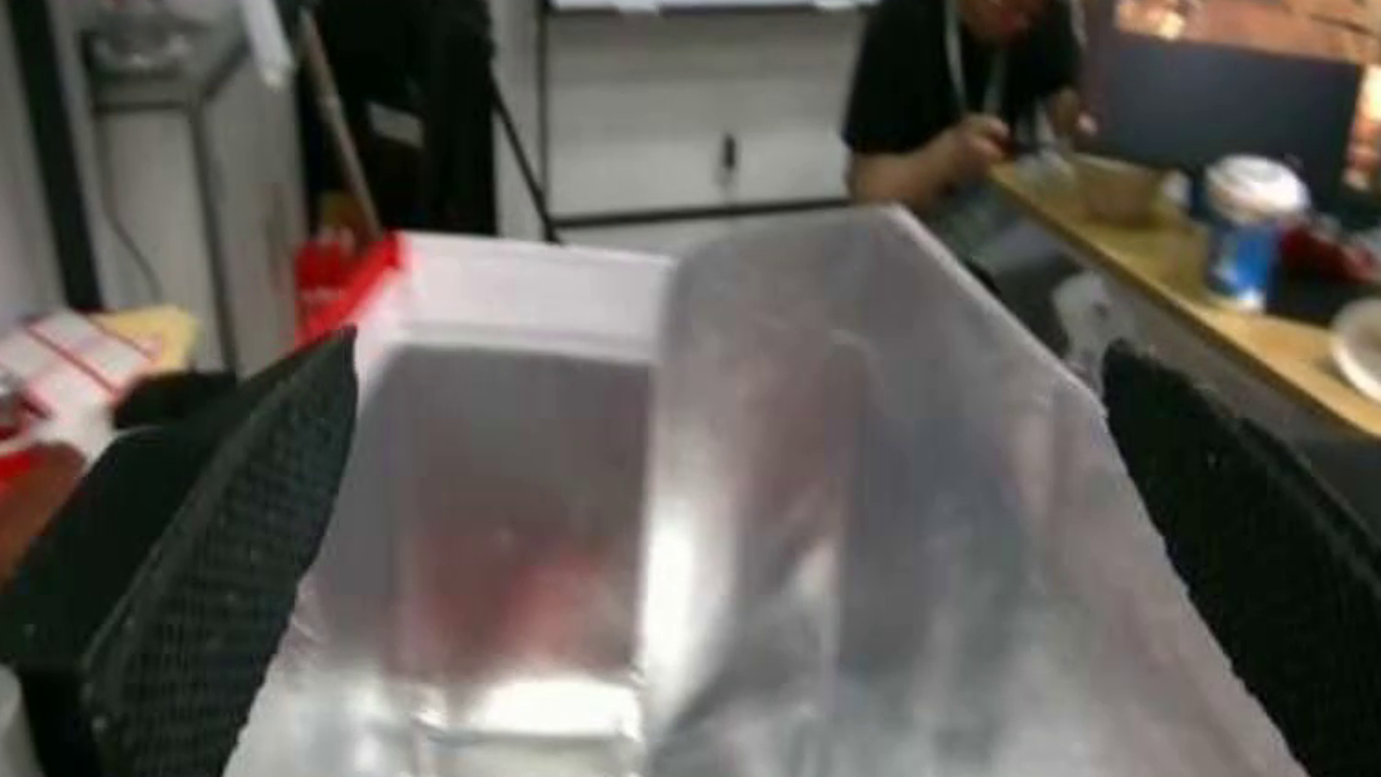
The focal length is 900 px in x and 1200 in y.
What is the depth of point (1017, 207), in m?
1.76
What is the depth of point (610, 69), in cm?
278.2
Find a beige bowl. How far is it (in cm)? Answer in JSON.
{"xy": [1118, 188], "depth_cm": 168.7}
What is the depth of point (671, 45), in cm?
280.3
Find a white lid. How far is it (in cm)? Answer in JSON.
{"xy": [1247, 188], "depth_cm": 144.2}
